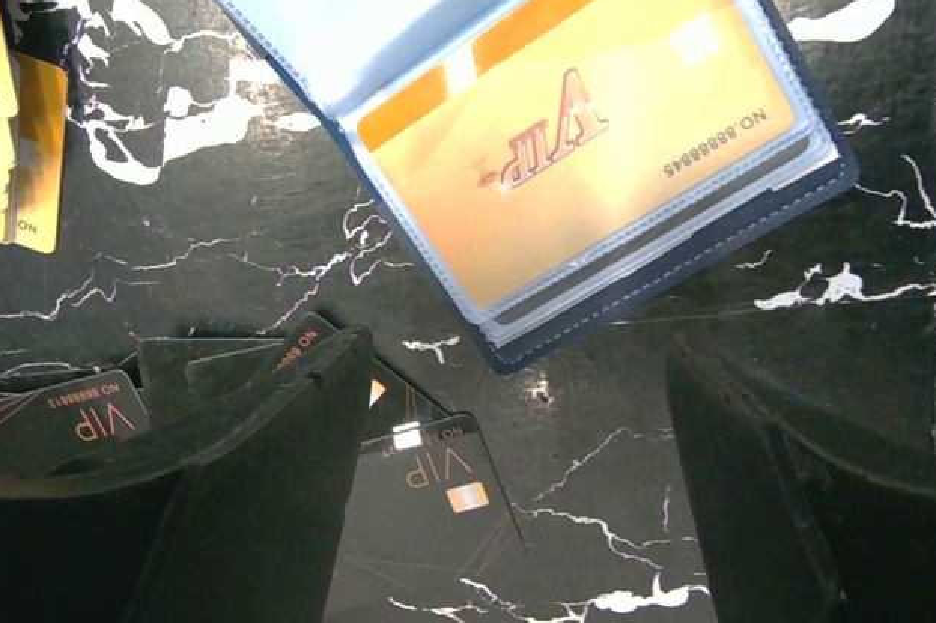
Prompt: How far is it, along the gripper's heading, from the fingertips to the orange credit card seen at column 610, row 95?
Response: 3.9 centimetres

